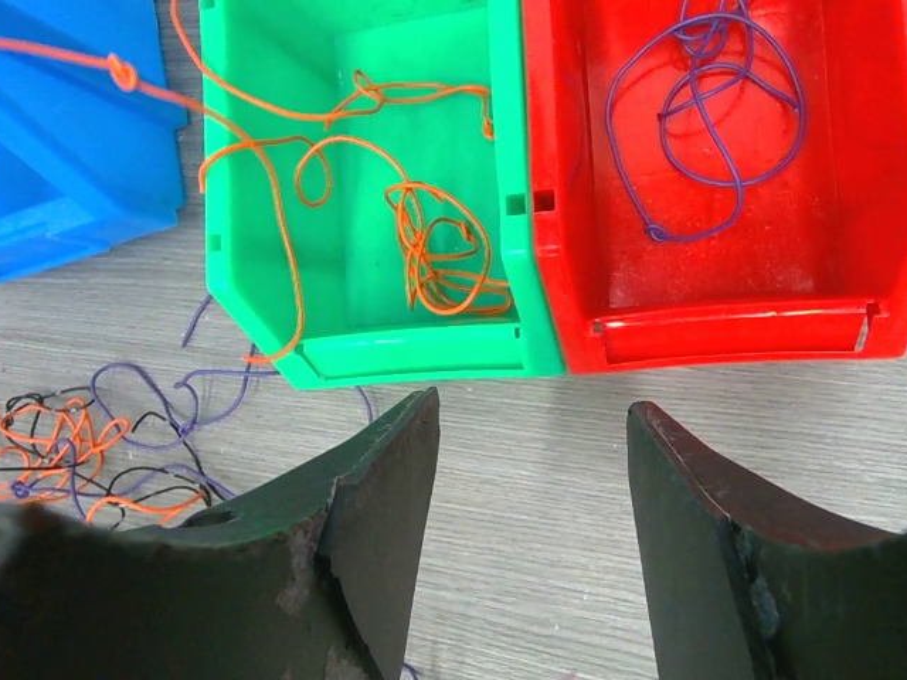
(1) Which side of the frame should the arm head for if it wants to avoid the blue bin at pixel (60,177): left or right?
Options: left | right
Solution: right
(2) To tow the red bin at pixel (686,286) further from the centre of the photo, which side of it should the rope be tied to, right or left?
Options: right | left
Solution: right
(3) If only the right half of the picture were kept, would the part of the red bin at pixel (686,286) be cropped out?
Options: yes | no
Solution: no
